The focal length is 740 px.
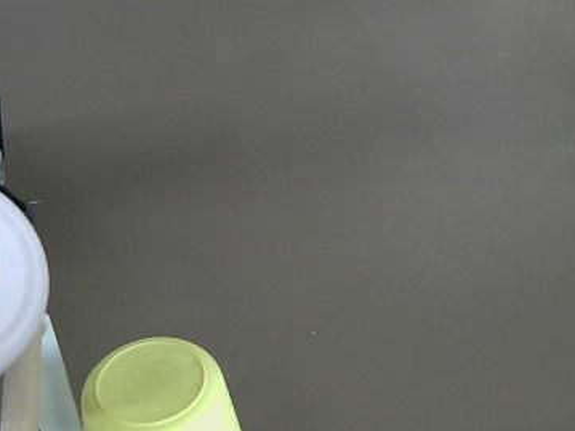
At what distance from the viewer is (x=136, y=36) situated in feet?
2.56

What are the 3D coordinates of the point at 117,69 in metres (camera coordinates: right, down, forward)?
(-0.169, -0.145, 0.734)

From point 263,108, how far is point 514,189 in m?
0.23

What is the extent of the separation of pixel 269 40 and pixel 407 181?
24.6 cm

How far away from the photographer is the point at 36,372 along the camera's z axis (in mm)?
273

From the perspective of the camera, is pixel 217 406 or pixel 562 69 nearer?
pixel 217 406

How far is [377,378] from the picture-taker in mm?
482

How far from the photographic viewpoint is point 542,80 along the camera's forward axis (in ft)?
2.42

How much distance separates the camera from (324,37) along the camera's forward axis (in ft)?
2.57

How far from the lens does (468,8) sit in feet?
2.74

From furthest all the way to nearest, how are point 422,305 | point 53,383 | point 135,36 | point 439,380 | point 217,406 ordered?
point 135,36 → point 422,305 → point 439,380 → point 53,383 → point 217,406

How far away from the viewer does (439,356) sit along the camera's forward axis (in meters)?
0.50

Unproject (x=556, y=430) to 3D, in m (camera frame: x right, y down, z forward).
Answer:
(0.163, 0.131, 0.462)

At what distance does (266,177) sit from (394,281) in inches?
5.76

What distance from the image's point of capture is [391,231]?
58.1 cm

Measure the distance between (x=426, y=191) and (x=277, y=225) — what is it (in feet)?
0.42

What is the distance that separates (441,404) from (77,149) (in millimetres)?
372

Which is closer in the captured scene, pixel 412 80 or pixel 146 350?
pixel 146 350

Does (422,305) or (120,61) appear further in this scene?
(120,61)

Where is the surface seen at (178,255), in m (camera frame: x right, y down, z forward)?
(-0.082, 0.030, 0.554)

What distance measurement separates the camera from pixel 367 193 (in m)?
0.61

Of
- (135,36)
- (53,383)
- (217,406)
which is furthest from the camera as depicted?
(135,36)
